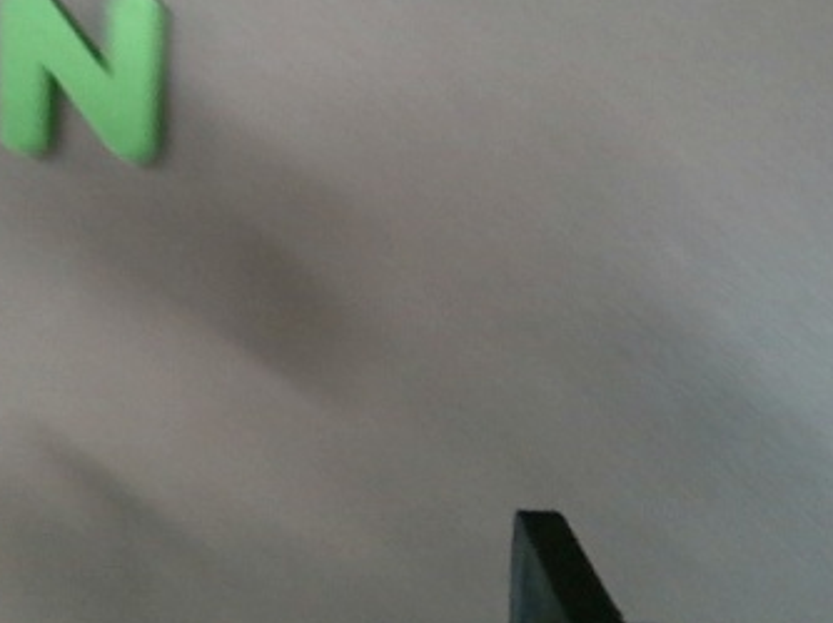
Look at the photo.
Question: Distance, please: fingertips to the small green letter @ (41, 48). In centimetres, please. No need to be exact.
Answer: roughly 10 centimetres

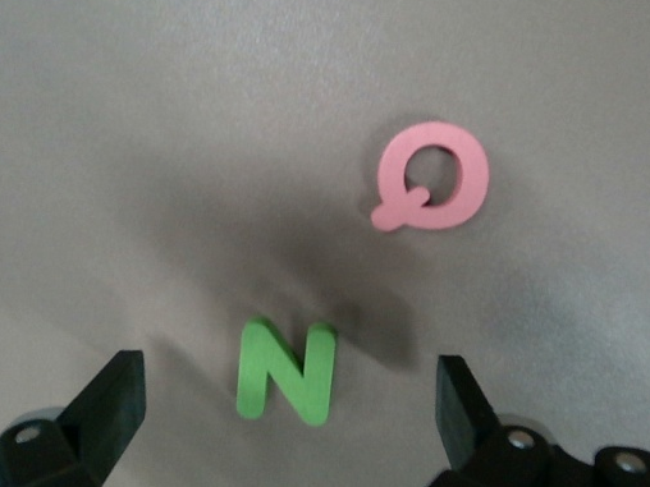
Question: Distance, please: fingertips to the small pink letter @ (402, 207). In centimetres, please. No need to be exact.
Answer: roughly 7 centimetres

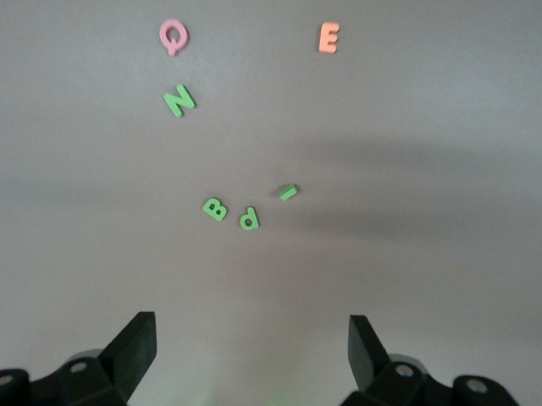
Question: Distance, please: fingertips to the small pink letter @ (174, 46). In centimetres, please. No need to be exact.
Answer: roughly 37 centimetres

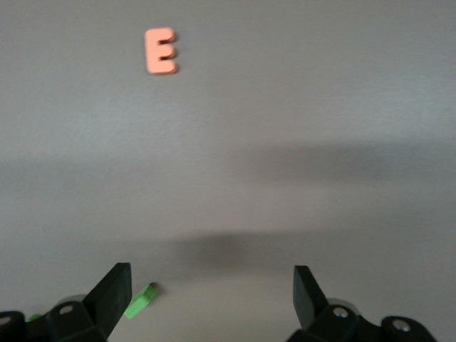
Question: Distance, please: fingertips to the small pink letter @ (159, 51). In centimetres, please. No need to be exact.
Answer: roughly 17 centimetres

